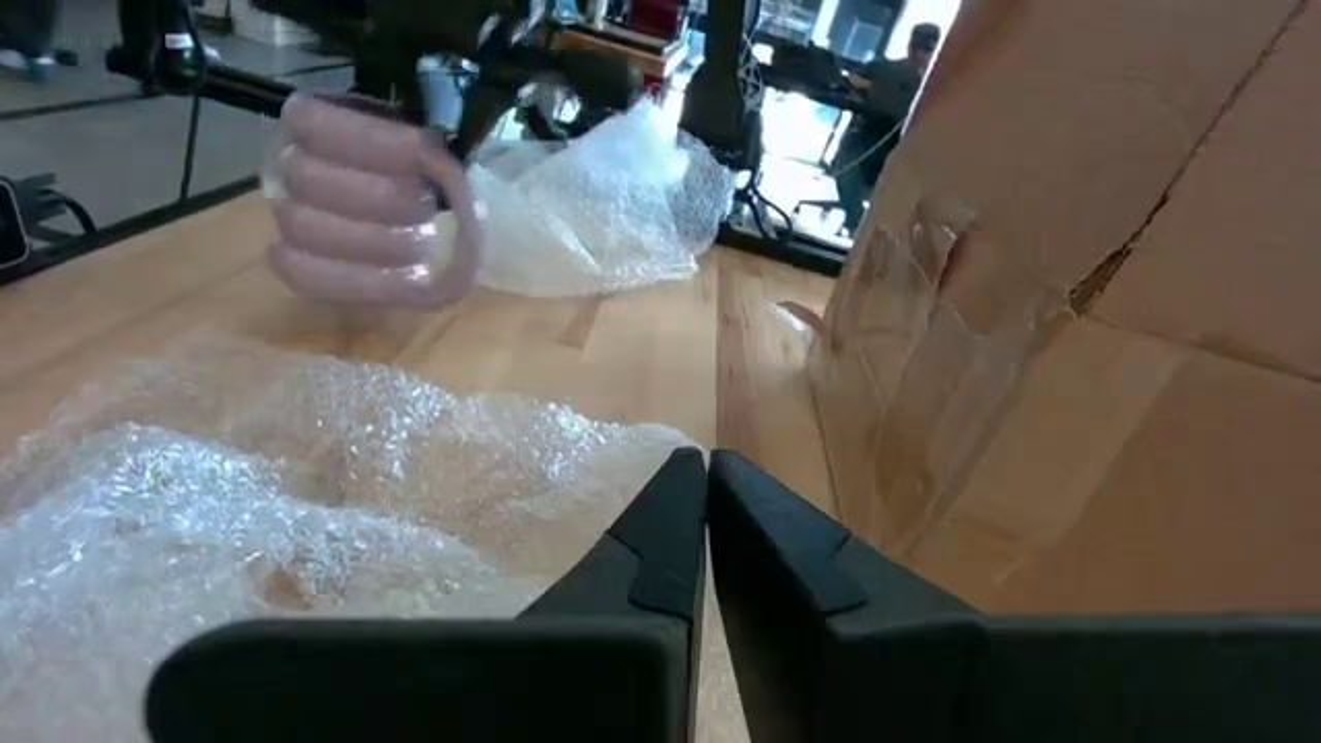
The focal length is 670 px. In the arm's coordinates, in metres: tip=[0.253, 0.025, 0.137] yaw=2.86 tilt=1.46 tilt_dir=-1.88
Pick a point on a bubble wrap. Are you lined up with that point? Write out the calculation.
Bubble wrap: pixel (254, 481)
Spot straight below the gripper: below the image
Offset right in the image ≈ -0.145 m
Offset up in the image ≈ 0.131 m
Image right, in the arm's axes = (cos(yaw), sin(yaw)) = (cos(2.86), sin(2.86)) = (-0.961, 0.278)
Image up, in the arm's axes = (-sin(yaw), cos(yaw)) = (-0.278, -0.961)
Move = offset right * image right + offset up * image up = -0.145 * (-0.961, 0.278) + 0.131 * (-0.278, -0.961) = (0.103, -0.166) m
Target = tip + move = (0.253, 0.025) + (0.103, -0.166) = (0.356, -0.141) m
Distance to move = sqrt(0.103^2 + (-0.166)^2) = 0.195 m
Lined up (within 0.02 m)? 0.195 >= 0.02, so no
